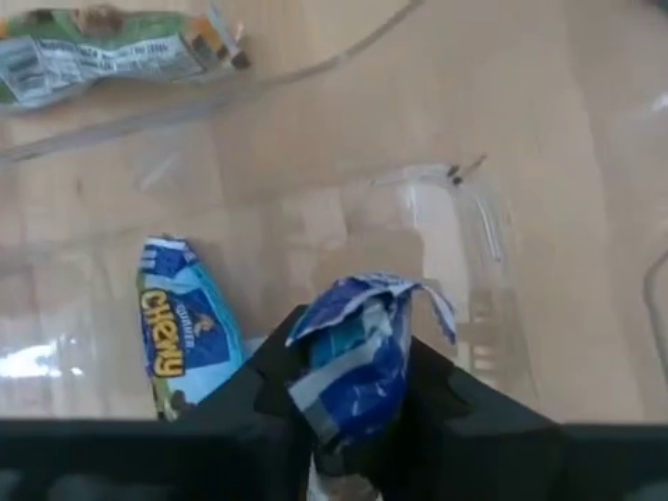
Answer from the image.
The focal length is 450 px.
Which is nearer in depth, the spot at [276, 215] or the spot at [372, 441]? Tell me briefly. Answer: Looks like the spot at [372, 441].
Compare the spot at [633, 120] with the spot at [341, 340]: which one is closer to the camera? Tell me briefly. Answer: the spot at [341, 340]
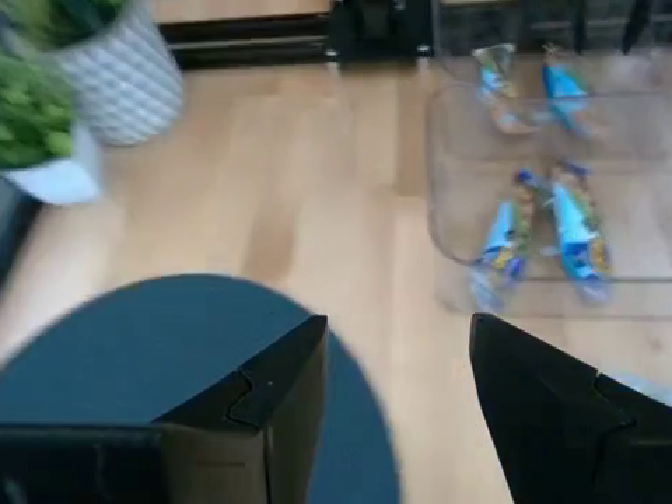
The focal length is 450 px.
Which is nearer in depth, the spot at [563, 70] or the spot at [20, 156]? Tell me briefly. Answer: Looks like the spot at [20, 156].
Compare the spot at [396, 97] with the spot at [193, 394]: which one is closer to the camera? Tell me briefly. Answer: the spot at [193, 394]
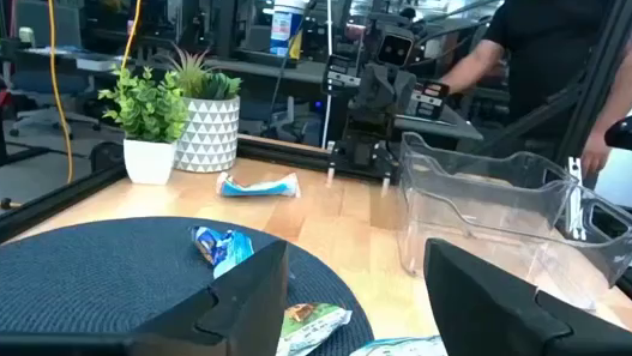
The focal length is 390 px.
Which is nearer in depth, the spot at [30, 23] or the spot at [12, 43]? Tell me briefly. Answer: Looks like the spot at [12, 43].
Compare the spot at [216, 158] with the spot at [272, 26]: which one is closer to the camera? Tell me briefly. Answer: the spot at [216, 158]
